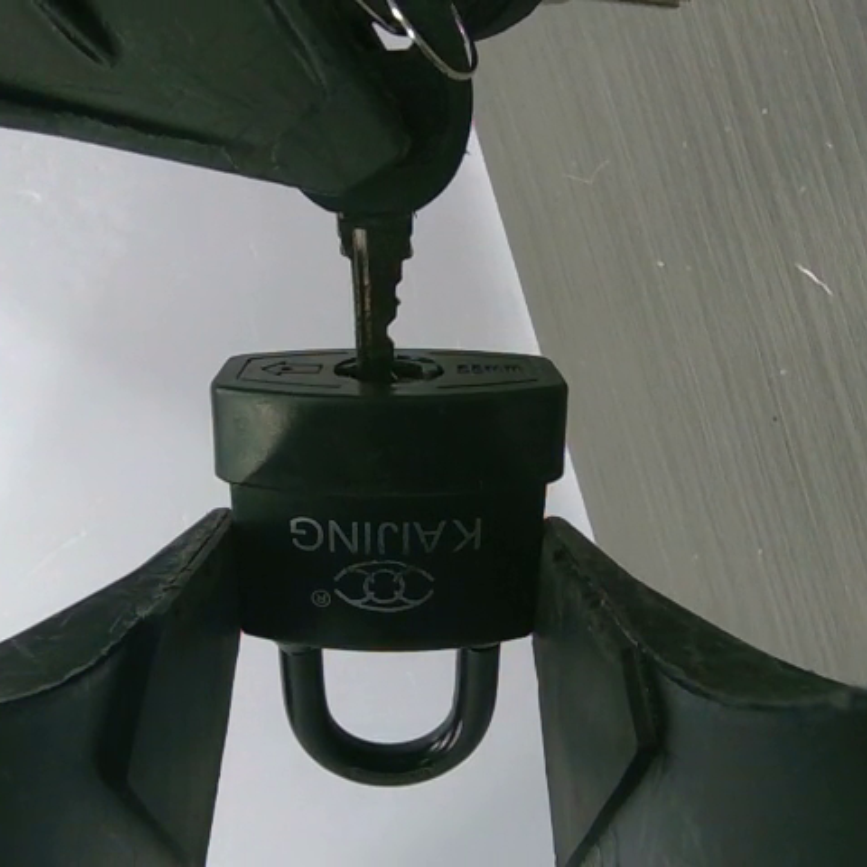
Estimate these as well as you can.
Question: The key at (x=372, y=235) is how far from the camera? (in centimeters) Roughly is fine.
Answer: 11 cm

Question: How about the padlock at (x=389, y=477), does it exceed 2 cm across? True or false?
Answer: True

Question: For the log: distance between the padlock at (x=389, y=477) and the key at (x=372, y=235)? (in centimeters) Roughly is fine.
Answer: 4 cm

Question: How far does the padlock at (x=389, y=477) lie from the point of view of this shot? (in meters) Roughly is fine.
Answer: 0.12 m

